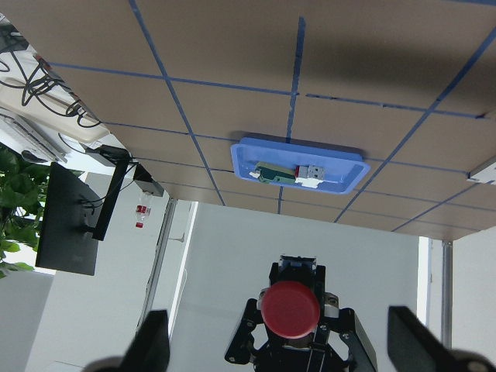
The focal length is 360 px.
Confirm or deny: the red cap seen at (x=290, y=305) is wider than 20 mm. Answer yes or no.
yes
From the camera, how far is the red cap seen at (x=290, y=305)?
Close to 10.5 in.
